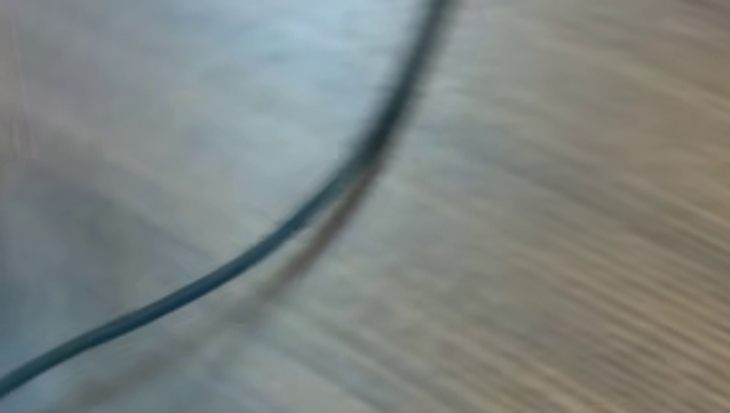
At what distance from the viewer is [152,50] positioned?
0.242 m

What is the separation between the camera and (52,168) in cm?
25.8

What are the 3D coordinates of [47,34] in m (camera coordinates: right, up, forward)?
(-0.089, 0.048, 0.259)

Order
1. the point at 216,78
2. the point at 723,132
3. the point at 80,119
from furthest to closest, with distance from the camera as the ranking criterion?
1. the point at 80,119
2. the point at 216,78
3. the point at 723,132

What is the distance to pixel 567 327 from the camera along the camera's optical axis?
0.189 meters

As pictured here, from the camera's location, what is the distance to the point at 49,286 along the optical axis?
258 millimetres

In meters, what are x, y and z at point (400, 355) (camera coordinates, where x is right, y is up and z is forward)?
(0.009, -0.038, 0.208)

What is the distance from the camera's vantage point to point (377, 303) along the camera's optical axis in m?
0.211

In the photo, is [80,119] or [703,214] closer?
[703,214]

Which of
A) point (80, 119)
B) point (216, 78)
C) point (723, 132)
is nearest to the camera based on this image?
point (723, 132)

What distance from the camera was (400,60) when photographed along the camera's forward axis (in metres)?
0.209

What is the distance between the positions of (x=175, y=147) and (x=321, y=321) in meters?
0.064

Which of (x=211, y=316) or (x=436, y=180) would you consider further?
(x=211, y=316)

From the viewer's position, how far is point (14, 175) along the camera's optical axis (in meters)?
0.264

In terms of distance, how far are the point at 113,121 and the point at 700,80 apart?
0.521 ft

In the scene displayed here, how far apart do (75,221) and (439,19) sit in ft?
0.401

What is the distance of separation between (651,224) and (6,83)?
19.1cm

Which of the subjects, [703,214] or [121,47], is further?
[121,47]

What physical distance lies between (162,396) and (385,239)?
0.269 ft

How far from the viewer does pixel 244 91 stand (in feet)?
0.752

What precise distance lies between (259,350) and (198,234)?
0.036 metres

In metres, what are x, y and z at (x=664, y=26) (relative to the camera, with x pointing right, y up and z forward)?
(0.067, 0.040, 0.181)

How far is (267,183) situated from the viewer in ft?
0.741
